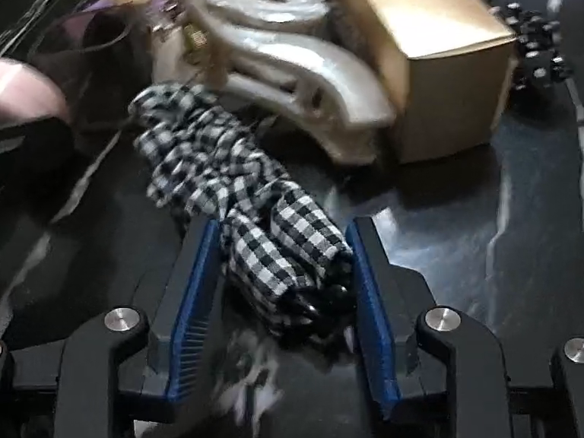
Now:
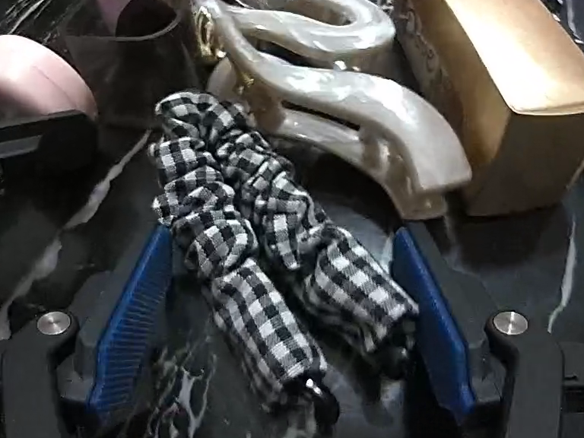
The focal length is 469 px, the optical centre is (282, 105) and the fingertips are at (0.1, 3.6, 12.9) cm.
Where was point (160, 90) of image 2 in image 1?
[126, 96]
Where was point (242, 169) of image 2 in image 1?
[206, 144]
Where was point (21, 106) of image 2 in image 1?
[5, 116]
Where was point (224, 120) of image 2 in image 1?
[187, 103]
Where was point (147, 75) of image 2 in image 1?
[114, 88]
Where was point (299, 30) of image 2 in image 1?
[244, 5]
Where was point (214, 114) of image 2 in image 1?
[176, 100]
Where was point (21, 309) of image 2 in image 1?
[20, 296]
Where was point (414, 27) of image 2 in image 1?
[339, 10]
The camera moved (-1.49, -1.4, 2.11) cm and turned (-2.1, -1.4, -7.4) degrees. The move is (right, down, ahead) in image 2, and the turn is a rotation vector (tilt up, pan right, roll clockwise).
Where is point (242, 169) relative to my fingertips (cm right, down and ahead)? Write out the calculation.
Same point in image 1: (206, 144)
Lens distortion: small
Without the rotation = (206, 144) rotated by (2.1, 1.4, 7.4) degrees = (215, 117)
Disparity in y = 117 - 169 = -52 px
Pixels from centre = 117 - 105 = 12 px
Depth = (focal length × move down - pixels from centre × move ahead) / disparity = (469 × (-1.4) - 12 × 2.11) / (-52) = (-656.6 - 25.32) / (-52) = -681.92 / (-52) = 13.1 cm
Right of the camera = (x - centre x) × depth / focal length = (242 - 282) × 13.1 / 469 = -1.1 cm
Down from the camera = (y - centre y) × depth / focal length = (169 - 105) × 13.1 / 469 = 1.8 cm
Offset = (right, down, depth) - fingertips = (-1.1, 1.8, 13.1) - (0.1, 3.6, 12.9) = (-1.2, -1.8, 0.2) cm
Would closing now pinch that exact spot? maybe
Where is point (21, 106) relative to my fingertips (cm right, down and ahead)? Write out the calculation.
Same point in image 1: (5, 116)
Lens distortion: too large to triangulate
Depth ≈ 12.7 cm
Right of the camera ≈ -7.9 cm
Down from the camera ≈ 0.0 cm
Offset = (right, down, depth) - fingertips = (-7.9, 0.0, 12.7) - (0.1, 3.6, 12.9) = (-8.0, -3.6, -0.2) cm
Would closing now pinch that exact spot? no
